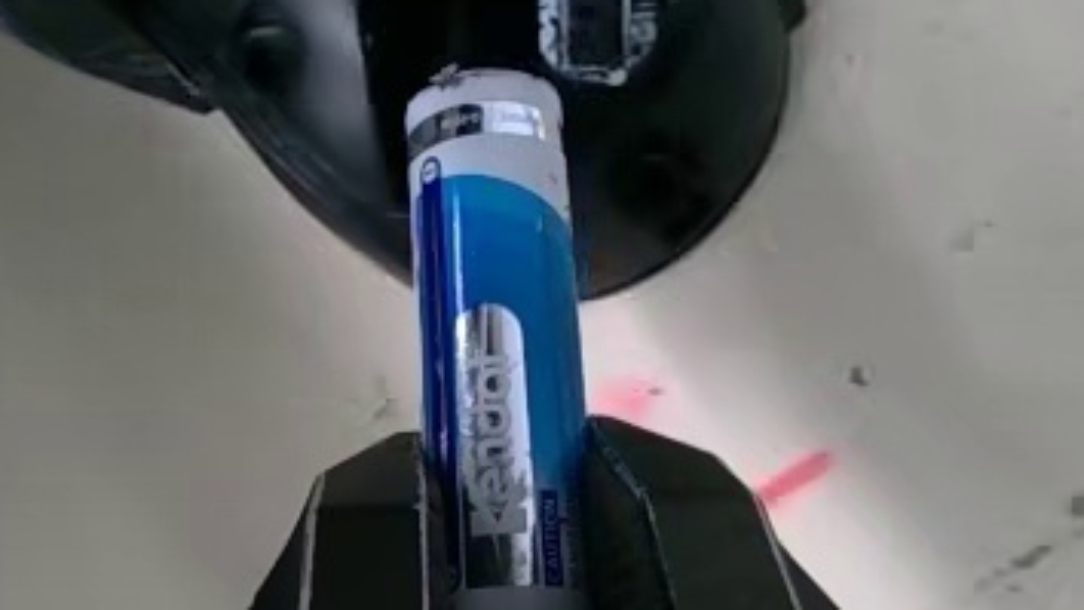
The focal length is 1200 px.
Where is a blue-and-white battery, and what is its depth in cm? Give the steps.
Location: (485, 130)
Edges: (423, 363), (579, 353)
Size in the image = √((579 - 423)² + (363 - 353)²) = 156 px
Physical size ≈ 1.3 cm
Distance from the camera = focal length × physical size / size in the image = 1200 × 1.3 / 156 = 10.0 cm
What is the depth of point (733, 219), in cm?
14.0
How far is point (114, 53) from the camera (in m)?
0.131
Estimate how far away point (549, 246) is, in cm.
9.9
